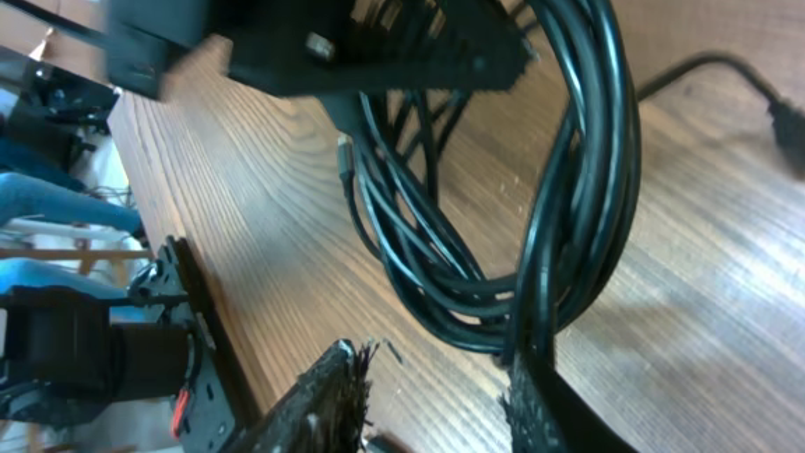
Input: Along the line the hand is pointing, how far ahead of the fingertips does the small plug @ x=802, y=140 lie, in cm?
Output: Measured along the approach axis, the fingertips are short of the small plug @ x=802, y=140 by 13.5 centimetres.
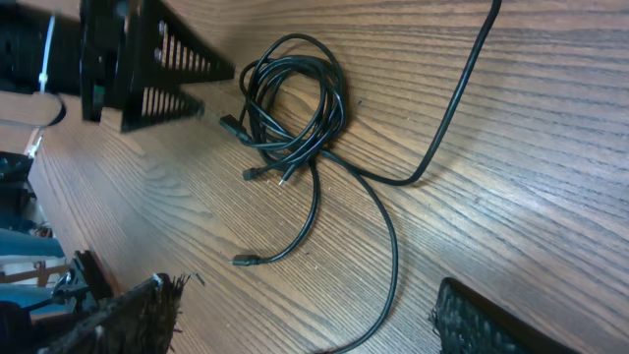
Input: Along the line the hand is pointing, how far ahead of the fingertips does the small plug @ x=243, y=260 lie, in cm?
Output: Measured along the approach axis, the fingertips are short of the small plug @ x=243, y=260 by 18.6 centimetres.
